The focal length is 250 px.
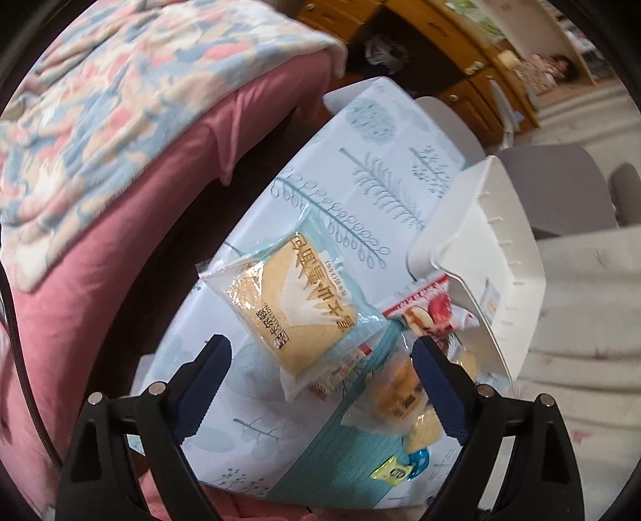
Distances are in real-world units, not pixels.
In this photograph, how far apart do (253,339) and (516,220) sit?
47.4cm

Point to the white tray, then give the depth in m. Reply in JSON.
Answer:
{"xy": [513, 281], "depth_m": 0.432}

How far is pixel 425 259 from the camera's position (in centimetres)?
27.4

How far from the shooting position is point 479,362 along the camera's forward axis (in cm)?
34.8

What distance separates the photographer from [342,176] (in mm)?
281

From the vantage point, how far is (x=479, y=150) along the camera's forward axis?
72.2cm

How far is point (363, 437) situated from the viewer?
0.921 feet

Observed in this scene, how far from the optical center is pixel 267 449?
23.3cm

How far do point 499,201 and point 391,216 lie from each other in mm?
244

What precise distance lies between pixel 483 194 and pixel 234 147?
0.488 m

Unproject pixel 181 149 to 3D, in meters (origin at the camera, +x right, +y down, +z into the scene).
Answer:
(-0.230, -0.205, 0.329)

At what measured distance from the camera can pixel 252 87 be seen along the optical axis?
36.2 cm

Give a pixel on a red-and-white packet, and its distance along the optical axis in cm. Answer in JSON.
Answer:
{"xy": [429, 313], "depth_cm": 24.9}

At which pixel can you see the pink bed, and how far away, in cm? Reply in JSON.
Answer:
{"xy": [120, 209], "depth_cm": 28.8}

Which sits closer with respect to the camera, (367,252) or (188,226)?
(367,252)

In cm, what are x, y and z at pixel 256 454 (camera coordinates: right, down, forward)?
(-7.4, 21.6, 22.7)

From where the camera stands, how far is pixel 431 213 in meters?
0.334

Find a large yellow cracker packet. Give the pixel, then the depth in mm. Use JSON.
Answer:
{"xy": [297, 297], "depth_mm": 227}

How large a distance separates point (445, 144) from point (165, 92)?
0.499m

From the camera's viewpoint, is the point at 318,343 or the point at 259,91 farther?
the point at 259,91

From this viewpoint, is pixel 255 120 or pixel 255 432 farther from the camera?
pixel 255 120
